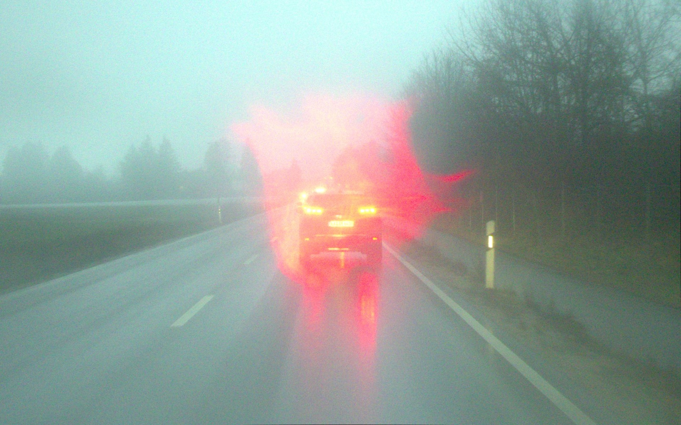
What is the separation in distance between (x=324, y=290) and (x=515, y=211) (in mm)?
6466

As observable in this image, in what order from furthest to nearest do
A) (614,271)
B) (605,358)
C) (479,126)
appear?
(479,126) → (614,271) → (605,358)

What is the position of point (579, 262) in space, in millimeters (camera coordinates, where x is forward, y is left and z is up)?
(27859, -5527, -1245)

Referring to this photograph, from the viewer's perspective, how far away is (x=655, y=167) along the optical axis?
34952 millimetres

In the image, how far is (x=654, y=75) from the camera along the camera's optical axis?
3914 centimetres

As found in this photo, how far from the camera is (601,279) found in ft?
80.2

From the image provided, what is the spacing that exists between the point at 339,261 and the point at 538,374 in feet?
47.3

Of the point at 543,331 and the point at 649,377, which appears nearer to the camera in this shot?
the point at 649,377

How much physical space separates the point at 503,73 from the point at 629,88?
14.5m

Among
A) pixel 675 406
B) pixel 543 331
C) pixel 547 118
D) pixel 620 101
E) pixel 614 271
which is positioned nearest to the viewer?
pixel 675 406

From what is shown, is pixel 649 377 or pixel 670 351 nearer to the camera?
pixel 649 377

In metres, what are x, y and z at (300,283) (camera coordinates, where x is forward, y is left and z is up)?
(24.37, 0.75, -1.51)

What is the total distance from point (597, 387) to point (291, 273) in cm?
1480

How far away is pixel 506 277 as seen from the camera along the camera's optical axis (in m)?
19.2

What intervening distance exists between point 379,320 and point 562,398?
50.2 ft

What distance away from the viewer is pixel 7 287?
22.2m

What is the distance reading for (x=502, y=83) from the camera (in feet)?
167

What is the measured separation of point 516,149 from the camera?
166 feet

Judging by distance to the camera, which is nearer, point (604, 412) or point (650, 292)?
point (604, 412)

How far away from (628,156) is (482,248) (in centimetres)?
2018

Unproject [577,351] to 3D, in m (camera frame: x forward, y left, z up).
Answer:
(12.54, -2.47, -1.47)

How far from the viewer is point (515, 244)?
19.2m

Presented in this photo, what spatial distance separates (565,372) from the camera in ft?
36.0
